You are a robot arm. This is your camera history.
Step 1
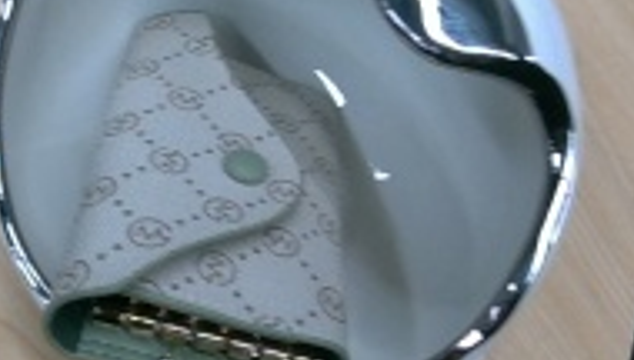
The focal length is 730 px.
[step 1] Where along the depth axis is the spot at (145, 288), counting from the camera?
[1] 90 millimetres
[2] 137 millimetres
2
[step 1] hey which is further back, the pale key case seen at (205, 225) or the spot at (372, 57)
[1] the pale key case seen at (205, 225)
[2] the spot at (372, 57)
2
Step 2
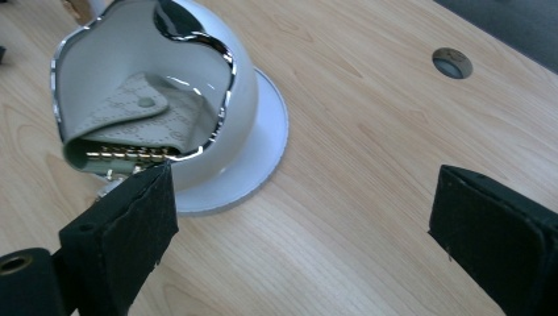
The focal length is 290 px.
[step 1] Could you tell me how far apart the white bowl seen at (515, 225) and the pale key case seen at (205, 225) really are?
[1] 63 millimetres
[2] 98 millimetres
1
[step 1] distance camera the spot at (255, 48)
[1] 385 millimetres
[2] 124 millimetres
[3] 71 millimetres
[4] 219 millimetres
4
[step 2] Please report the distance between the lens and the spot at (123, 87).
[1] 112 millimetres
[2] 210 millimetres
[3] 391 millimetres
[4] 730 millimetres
2
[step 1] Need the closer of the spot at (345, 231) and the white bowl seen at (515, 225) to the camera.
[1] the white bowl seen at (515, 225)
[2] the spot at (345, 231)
1
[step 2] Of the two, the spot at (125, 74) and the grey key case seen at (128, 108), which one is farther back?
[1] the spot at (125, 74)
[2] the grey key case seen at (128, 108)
1
